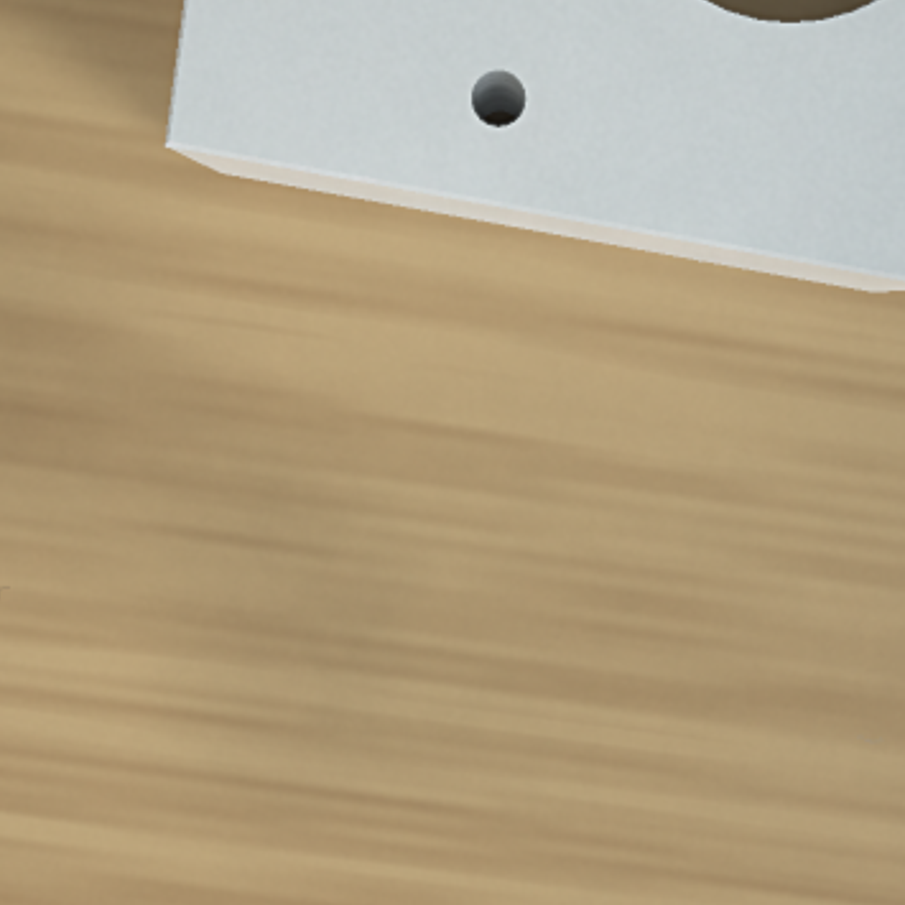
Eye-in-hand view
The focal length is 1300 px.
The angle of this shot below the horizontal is 83 deg.
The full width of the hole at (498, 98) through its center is 0.006 m.
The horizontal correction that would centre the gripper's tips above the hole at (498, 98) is 0.088 m.
